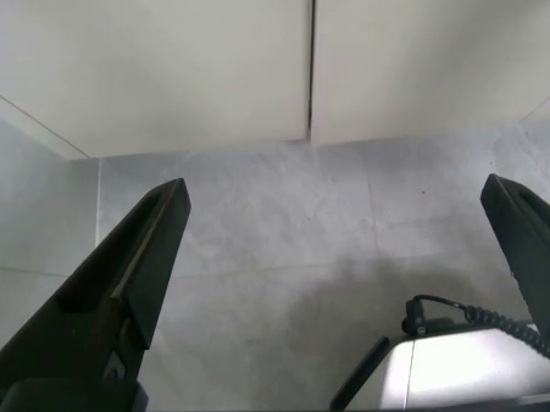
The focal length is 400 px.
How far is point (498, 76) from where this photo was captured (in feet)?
1.779

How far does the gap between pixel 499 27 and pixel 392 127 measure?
0.869 feet

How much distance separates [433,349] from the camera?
1.624 feet

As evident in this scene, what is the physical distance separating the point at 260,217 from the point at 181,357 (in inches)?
11.71

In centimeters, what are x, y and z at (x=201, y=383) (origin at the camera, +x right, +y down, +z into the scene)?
(-13.1, 32.0, 72.5)

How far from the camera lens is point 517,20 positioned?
1.402ft

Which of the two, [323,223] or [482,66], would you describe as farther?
[323,223]

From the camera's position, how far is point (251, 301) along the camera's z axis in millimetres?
757

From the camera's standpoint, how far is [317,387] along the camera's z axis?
2.325 ft

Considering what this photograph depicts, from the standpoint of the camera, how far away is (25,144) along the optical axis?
2.022 ft

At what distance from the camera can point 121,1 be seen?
1.249ft

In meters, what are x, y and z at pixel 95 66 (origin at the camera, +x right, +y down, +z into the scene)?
(-0.205, -0.161, 0.473)

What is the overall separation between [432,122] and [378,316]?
36.9cm

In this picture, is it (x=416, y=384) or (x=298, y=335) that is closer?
(x=416, y=384)

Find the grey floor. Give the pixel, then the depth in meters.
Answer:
[284,227], 0.789 meters

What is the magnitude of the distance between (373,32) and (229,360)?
592mm

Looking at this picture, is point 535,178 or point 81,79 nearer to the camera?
point 81,79

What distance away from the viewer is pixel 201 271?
2.551 ft
